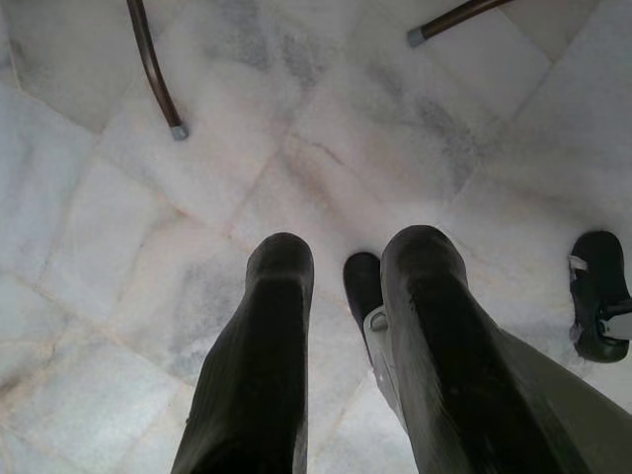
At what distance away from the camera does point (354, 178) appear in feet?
2.00

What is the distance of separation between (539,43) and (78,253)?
0.79 meters

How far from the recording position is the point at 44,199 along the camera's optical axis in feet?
2.13

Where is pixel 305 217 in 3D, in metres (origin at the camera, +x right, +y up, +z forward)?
(-0.020, 0.028, 0.617)

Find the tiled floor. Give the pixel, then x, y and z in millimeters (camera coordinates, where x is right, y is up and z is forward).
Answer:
(148, 248), at (-273, -20, 637)

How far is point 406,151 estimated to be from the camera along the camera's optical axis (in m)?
0.60

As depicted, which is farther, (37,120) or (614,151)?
(37,120)

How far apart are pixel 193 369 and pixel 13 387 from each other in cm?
31.5

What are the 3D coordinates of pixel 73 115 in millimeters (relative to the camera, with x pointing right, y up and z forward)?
(-397, 196, 641)

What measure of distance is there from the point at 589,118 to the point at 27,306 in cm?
93.5

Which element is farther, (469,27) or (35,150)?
(35,150)

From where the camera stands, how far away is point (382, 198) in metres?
0.61

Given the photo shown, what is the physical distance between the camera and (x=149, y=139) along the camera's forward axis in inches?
24.81

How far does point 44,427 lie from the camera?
0.66 metres

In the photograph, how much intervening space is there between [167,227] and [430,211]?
0.41 m

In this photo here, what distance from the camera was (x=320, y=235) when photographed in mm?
617

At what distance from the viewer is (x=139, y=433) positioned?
650mm
